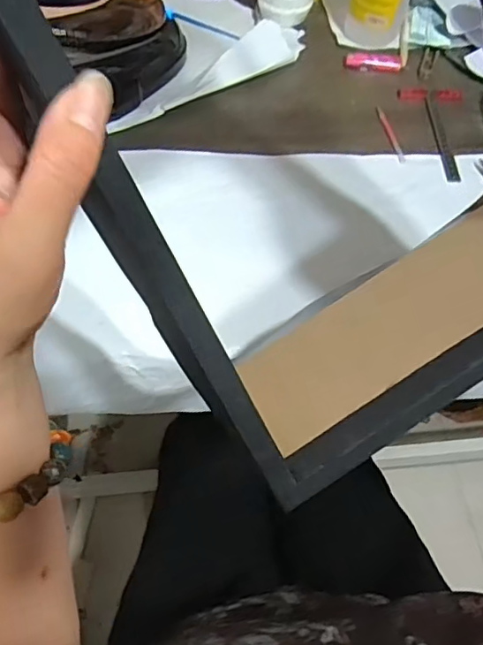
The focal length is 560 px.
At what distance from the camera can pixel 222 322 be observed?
0.572m

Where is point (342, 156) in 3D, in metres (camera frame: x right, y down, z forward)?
(0.119, -0.201, 0.703)

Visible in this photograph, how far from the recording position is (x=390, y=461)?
1180mm

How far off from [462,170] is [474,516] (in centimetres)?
76.4

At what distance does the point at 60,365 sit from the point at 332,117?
1.572ft

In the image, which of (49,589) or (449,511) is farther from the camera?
(449,511)

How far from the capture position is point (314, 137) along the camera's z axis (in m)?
0.725

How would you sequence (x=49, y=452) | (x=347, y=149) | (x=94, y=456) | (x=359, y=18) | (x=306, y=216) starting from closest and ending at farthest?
(x=49, y=452), (x=306, y=216), (x=347, y=149), (x=359, y=18), (x=94, y=456)

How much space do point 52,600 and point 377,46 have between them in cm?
81.6

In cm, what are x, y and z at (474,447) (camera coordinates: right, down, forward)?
(47.6, 26.1, 119.8)

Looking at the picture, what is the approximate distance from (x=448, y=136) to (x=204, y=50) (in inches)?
13.49

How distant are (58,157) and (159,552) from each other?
0.556 m

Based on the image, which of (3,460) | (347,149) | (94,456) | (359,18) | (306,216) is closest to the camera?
(3,460)

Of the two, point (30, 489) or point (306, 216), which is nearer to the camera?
point (30, 489)

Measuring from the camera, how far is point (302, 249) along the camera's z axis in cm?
61.4

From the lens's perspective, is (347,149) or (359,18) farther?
(359,18)

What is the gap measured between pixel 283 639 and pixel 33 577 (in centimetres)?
13.5

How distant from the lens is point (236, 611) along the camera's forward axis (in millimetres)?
443

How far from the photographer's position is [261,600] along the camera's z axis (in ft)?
1.505

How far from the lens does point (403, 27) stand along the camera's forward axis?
33.64 inches

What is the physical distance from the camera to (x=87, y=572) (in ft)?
3.415

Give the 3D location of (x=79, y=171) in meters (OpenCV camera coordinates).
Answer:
(-0.052, -0.048, 0.175)

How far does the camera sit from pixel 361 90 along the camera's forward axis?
0.779 meters
